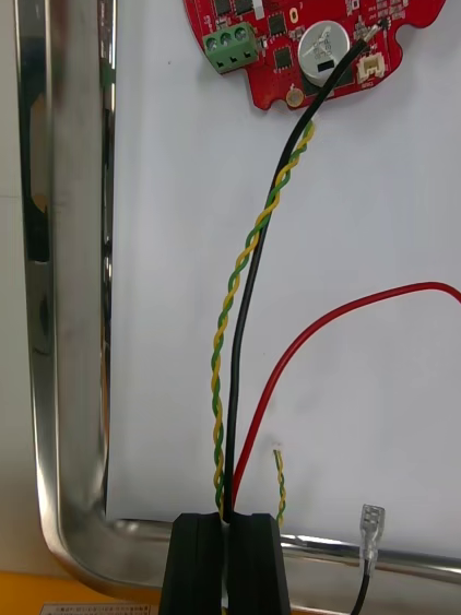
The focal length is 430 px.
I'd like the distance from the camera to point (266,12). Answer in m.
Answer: Approx. 0.148 metres
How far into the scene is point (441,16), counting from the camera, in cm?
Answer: Approx. 15.0 centimetres
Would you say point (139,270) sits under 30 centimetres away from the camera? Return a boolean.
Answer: True
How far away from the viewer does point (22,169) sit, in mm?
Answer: Approx. 146 millimetres
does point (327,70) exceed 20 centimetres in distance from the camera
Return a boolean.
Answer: False
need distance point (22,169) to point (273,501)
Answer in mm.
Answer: Approx. 179 millimetres
